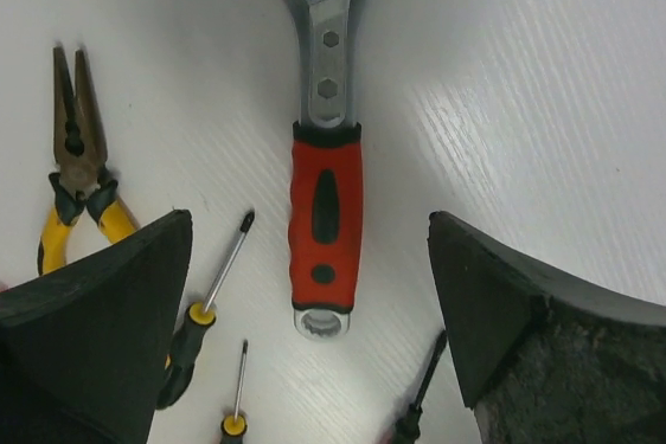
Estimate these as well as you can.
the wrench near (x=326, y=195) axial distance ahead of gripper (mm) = 41
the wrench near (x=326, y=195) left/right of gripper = right
